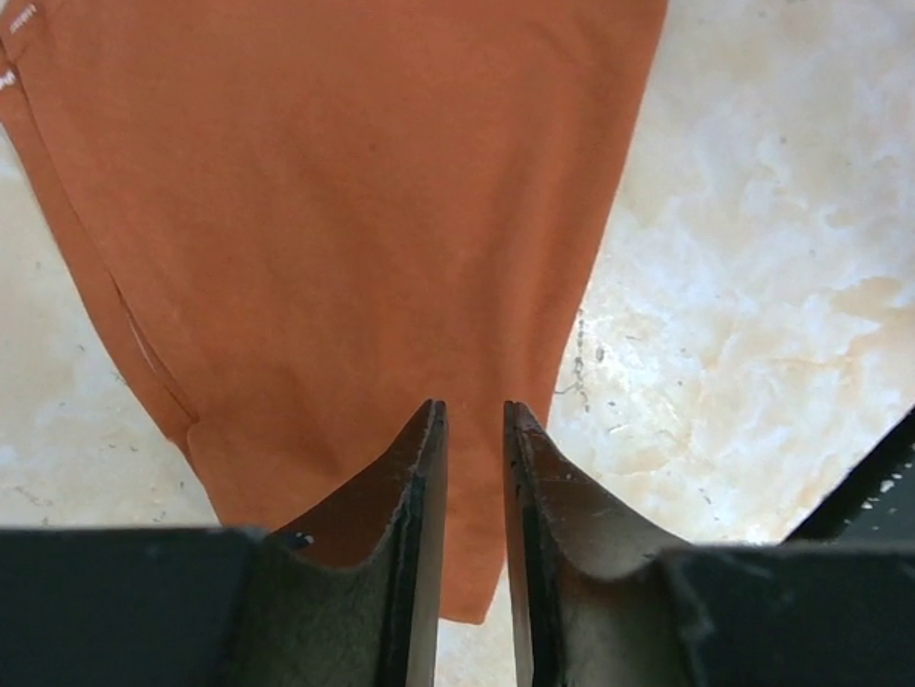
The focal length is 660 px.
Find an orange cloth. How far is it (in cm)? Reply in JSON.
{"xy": [322, 149], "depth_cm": 18.6}
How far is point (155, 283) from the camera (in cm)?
17.9
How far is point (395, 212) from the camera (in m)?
0.190
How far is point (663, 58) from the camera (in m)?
0.212
